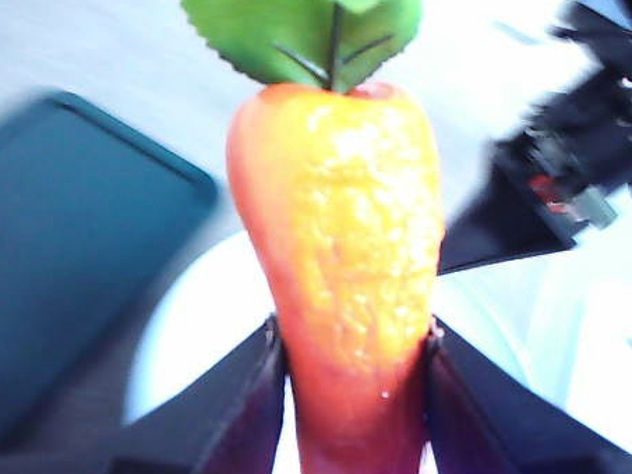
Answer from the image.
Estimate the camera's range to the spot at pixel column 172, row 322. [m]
Somewhere near 0.397 metres.

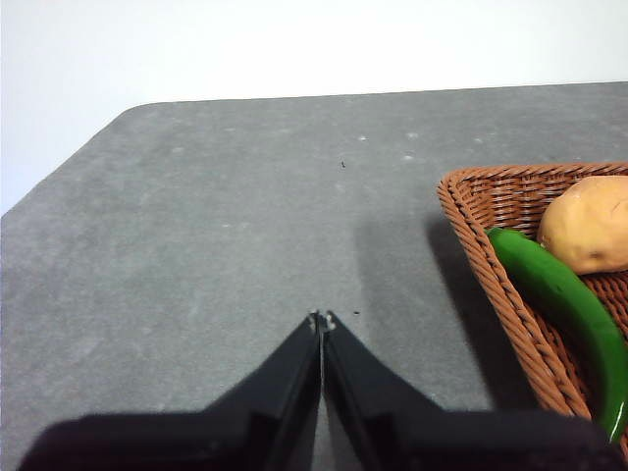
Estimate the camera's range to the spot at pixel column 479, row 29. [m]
Somewhere near 0.706 metres.

